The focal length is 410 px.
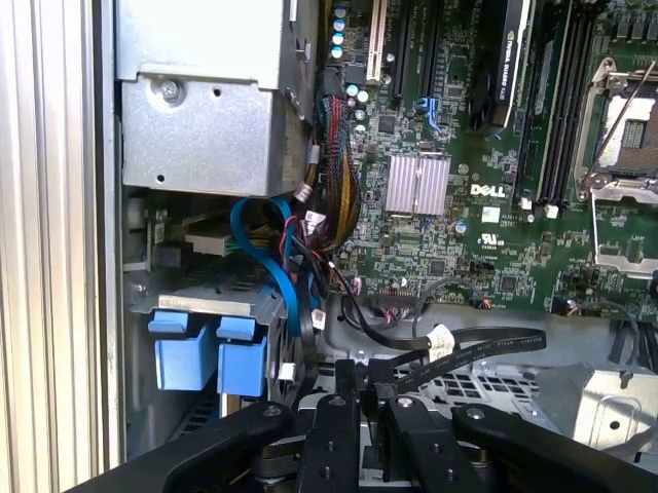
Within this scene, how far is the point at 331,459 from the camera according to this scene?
8.3cm

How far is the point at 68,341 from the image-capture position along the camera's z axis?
364mm

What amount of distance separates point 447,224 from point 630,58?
0.171m

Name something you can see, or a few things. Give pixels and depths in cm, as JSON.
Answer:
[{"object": "power-supply box", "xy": [206, 113], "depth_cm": 16.5}]

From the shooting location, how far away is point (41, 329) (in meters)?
0.362

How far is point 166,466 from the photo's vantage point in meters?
0.084

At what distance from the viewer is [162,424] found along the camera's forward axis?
0.821ft

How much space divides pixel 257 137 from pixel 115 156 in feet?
0.198

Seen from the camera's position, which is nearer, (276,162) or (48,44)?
(276,162)

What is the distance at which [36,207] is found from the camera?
0.343 metres

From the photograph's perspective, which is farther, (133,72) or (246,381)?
(246,381)

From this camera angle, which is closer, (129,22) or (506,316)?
(129,22)

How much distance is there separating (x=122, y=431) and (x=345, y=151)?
0.186 m

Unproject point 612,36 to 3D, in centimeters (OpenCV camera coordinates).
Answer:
(19.8, -15.1, 28.2)

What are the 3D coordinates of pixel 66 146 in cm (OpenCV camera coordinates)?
(-21.8, -8.7, 33.3)

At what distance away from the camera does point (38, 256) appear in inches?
13.77

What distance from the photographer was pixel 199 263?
0.250 meters

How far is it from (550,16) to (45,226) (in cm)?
42.2
